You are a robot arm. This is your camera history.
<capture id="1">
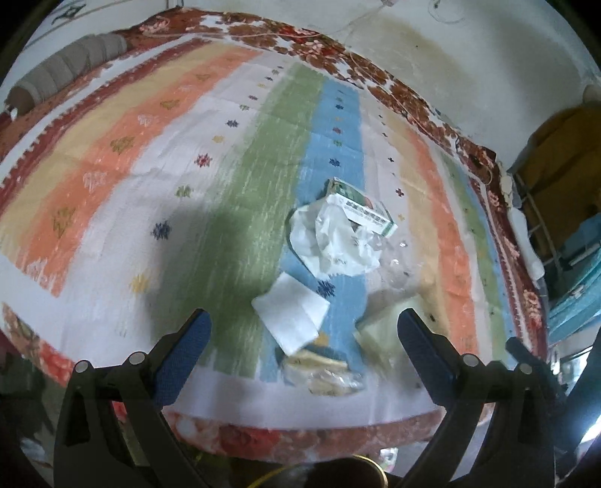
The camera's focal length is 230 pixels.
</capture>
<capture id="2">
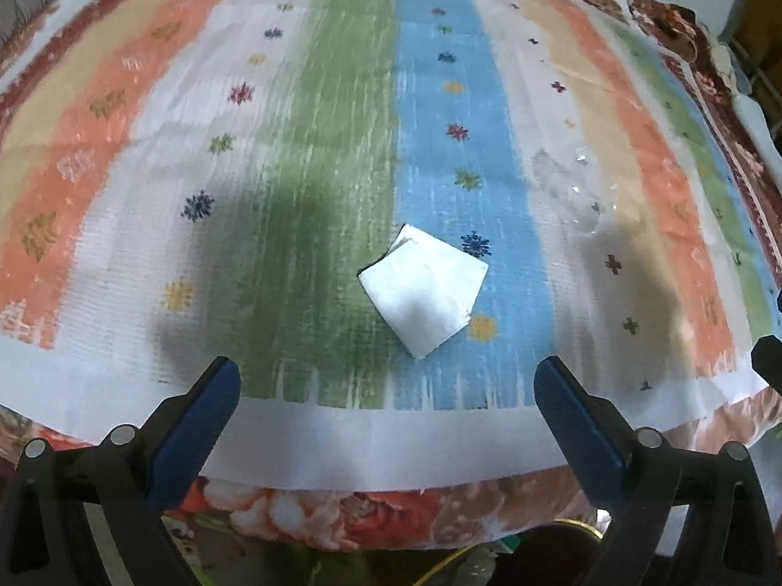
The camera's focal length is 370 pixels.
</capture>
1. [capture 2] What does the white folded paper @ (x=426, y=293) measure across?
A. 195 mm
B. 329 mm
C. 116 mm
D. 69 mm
D. 69 mm
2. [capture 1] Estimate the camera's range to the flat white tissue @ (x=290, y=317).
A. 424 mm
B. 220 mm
B. 220 mm
